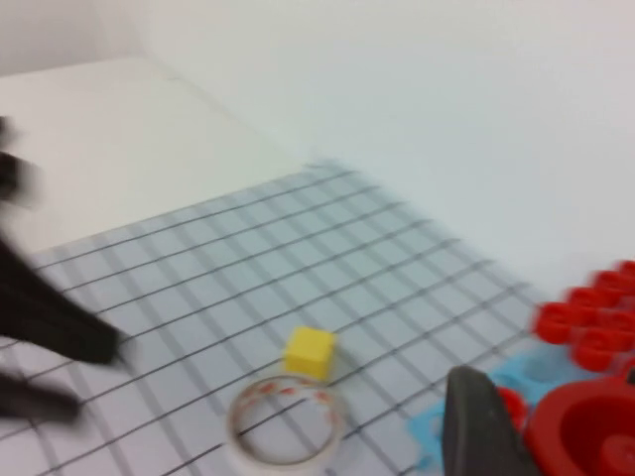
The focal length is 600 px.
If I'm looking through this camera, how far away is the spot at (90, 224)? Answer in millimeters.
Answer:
about 682 millimeters
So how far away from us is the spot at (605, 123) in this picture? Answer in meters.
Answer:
about 0.493 meters
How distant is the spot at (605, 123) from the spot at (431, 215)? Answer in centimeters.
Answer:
about 22.8 centimeters
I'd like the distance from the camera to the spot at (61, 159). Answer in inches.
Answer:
about 31.9 inches
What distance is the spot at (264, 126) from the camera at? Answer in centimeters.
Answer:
about 90.0 centimeters
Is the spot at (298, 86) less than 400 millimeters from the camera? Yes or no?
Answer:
no
